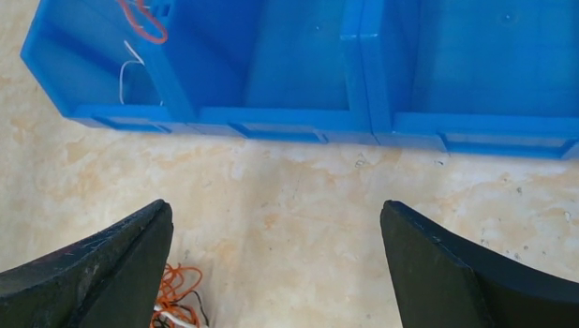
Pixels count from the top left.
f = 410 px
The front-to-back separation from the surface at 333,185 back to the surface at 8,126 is 19.7 centimetres.
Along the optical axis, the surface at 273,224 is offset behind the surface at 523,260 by 7.5 centimetres.
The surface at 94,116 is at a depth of 37.7 centimetres.
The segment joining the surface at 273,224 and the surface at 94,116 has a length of 19.9 centimetres.
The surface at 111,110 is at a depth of 36.6 centimetres.
